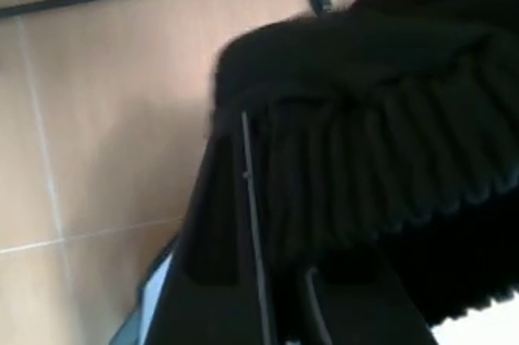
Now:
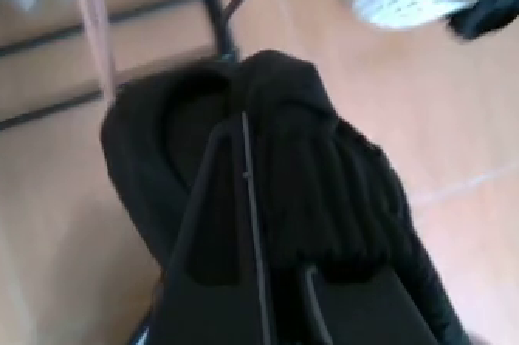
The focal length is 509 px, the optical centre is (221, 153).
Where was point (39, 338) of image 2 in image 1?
[69, 237]
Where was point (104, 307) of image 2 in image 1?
[141, 216]
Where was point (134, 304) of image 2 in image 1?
[173, 217]
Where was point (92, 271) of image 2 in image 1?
[133, 176]
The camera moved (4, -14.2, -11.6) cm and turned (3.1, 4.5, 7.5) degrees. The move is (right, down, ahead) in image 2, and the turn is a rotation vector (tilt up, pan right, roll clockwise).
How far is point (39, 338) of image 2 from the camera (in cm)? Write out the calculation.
Match in image 1: (69, 237)
Lens distortion: small
Corrected for the turn = (69, 237) rotated by (-3.1, -4.5, -7.5) degrees = (37, 291)
Shift in y = 291 − 338 = -47 px
Pixels from centre = 291 − 153 = 138 px
Depth = (focal length × move down − pixels from centre × move ahead) / shift = (509 × (-14.2) − 138 × (-11.6)) / (-47) = (-7227.8 − (-1600.8)) / (-47) = -5627 / (-47) = 119.7 cm
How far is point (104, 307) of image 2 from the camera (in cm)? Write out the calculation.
Match in image 1: (141, 216)
Lens distortion: small
Corrected for the turn = (141, 216) rotated by (-3.1, -4.5, -7.5) degrees = (110, 258)
Shift in y = 258 − 307 = -49 px
Pixels from centre = 258 − 153 = 105 px
Depth = (focal length × move down − pixels from centre × move ahead) / shift = (509 × (-14.2) − 105 × (-11.6)) / (-49) = (-7227.8 − (-1218)) / (-49) = -6009.8 / (-49) = 122.6 cm
